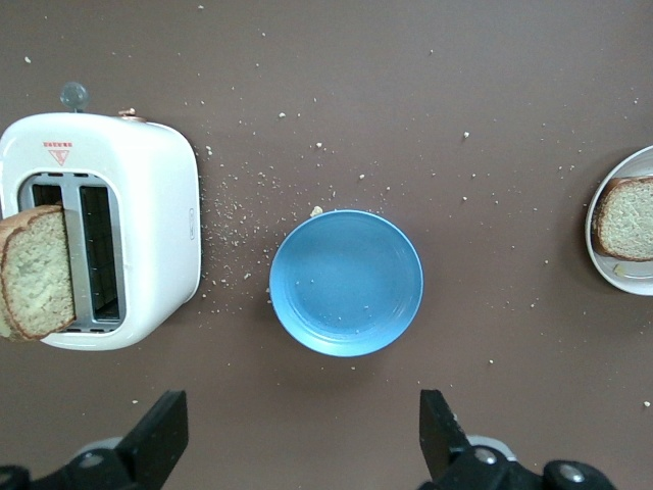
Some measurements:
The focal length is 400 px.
The depth of point (163, 160) is 40 centimeters.
Point (305, 412) sits 58 centimeters from the camera.
From the lens, point (548, 230) is about 52 centimeters away.
Relative to the camera, point (501, 332) sits at a depth of 55 centimeters.
The distance between the lens and point (275, 313) is 54 centimeters.
